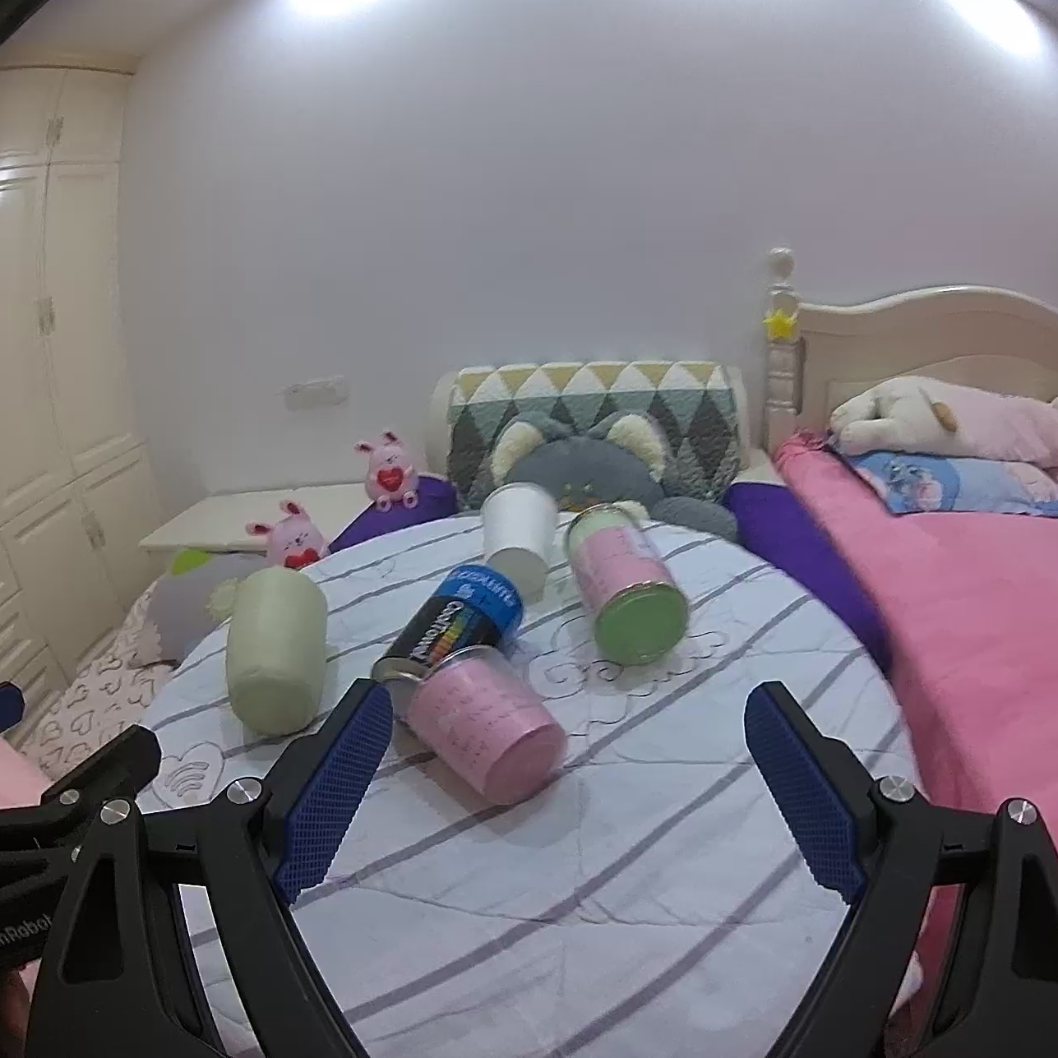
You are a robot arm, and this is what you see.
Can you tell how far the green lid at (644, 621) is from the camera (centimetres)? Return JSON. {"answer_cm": 32.0}
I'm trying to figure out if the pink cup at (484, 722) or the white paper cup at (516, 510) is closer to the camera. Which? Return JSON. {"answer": "pink cup"}
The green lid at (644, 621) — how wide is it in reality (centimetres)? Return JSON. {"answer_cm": 6.2}
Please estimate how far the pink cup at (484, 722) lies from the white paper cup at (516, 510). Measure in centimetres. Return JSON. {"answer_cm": 23.4}
